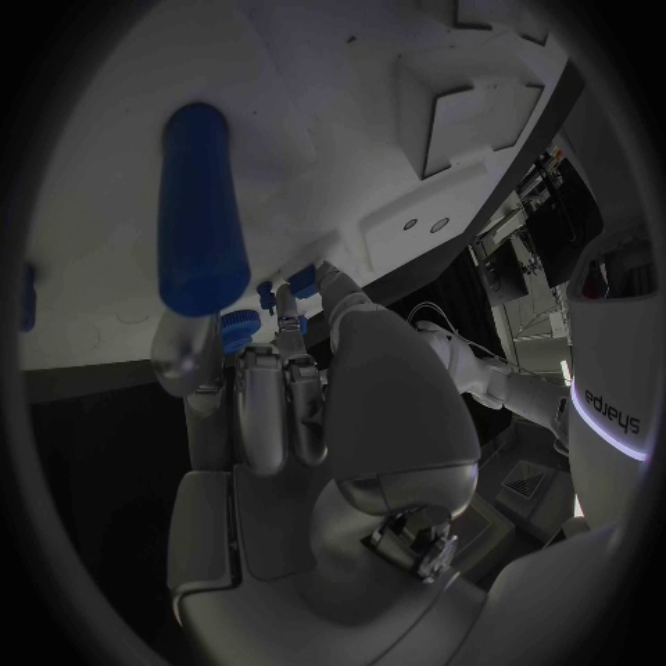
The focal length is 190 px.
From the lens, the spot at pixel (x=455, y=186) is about 10.4 cm away.
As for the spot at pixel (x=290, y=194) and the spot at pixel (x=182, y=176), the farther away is the spot at pixel (x=290, y=194).
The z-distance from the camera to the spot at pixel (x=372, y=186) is 9.6 cm.
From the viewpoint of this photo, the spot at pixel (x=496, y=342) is 100.9 cm away.
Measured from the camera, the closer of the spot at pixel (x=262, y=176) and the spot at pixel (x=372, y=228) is the spot at pixel (x=262, y=176).
